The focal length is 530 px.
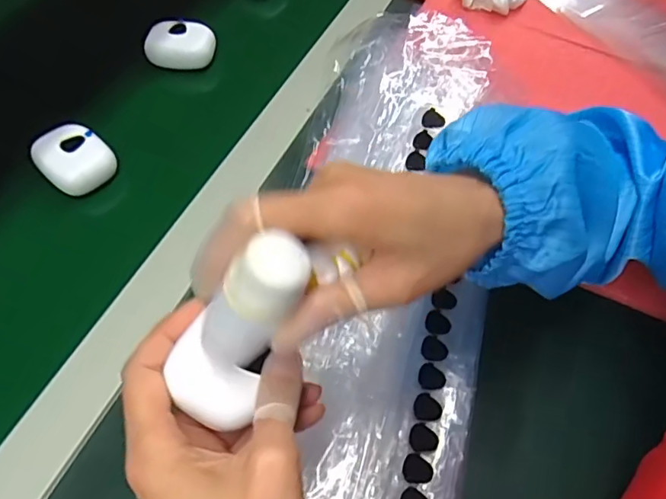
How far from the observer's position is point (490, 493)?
312 millimetres

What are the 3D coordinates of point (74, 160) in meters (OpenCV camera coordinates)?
(-0.193, -0.068, 0.420)

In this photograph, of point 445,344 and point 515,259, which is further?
point 445,344

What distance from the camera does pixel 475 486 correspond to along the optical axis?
313 millimetres

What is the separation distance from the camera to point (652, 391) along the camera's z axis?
0.34 meters

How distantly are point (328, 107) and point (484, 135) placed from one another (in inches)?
7.84

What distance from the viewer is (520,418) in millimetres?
333

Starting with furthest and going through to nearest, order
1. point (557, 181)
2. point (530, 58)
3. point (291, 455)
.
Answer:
point (530, 58) > point (557, 181) > point (291, 455)

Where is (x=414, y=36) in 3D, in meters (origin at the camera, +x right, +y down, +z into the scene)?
(0.065, -0.169, 0.407)

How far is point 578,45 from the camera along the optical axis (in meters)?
0.50

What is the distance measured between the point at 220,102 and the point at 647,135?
0.38 metres

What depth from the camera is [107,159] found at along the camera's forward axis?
0.43m

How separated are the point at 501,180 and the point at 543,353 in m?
0.18

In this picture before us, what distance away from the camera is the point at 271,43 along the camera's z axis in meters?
0.61

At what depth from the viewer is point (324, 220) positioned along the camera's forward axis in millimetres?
196

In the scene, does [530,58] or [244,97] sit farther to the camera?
[244,97]

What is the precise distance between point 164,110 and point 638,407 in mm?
469

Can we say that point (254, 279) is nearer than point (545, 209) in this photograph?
Yes

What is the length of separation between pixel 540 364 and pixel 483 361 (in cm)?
4.1

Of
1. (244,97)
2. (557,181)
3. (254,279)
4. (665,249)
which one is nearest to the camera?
(254,279)

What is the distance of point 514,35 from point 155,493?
493mm

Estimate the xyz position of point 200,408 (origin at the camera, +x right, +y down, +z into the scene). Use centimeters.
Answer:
(-5.2, 6.4, 22.5)

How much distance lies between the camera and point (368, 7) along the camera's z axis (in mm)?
672
